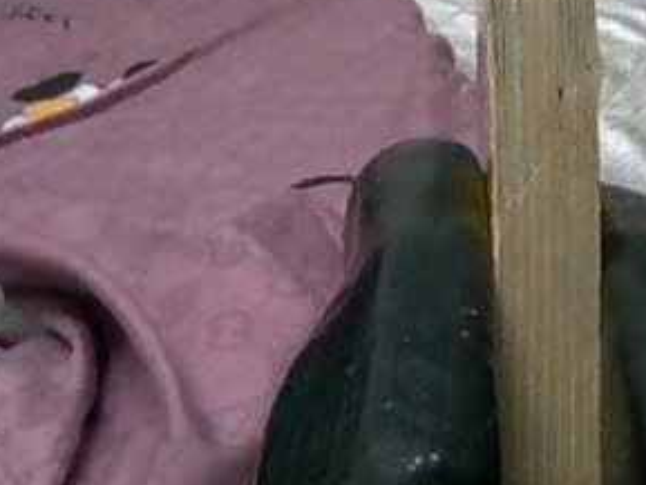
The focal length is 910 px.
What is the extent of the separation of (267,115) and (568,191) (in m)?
0.506

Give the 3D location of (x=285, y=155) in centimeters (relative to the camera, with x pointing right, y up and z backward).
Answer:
(-2.0, 4.9, -50.3)

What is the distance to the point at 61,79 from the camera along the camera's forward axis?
0.766 m

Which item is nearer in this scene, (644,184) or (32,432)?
(32,432)

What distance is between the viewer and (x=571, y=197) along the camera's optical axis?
6.4cm

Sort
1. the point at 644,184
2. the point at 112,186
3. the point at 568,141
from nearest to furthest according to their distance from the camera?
the point at 568,141 < the point at 644,184 < the point at 112,186

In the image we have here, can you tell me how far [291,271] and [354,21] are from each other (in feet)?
1.441

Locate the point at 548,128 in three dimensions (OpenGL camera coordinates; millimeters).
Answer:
(17, 8, -65)

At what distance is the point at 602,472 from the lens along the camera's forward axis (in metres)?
0.063

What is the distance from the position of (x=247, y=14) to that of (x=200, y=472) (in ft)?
1.953

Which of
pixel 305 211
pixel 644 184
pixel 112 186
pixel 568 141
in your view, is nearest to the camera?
pixel 568 141

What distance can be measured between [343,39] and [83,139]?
0.624ft

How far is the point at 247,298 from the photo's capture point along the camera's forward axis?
0.909 feet

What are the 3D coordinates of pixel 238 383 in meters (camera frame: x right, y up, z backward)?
(-0.022, -0.037, -0.251)

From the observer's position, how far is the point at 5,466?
0.246 m

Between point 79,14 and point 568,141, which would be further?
point 79,14

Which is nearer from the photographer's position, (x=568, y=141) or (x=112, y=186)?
(x=568, y=141)

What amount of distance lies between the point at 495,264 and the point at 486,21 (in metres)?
0.019

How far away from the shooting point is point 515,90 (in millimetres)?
66

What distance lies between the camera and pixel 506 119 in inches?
2.62

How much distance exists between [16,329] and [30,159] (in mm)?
339

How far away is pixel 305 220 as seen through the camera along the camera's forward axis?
1.056 ft

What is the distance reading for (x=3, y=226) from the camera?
12.29 inches
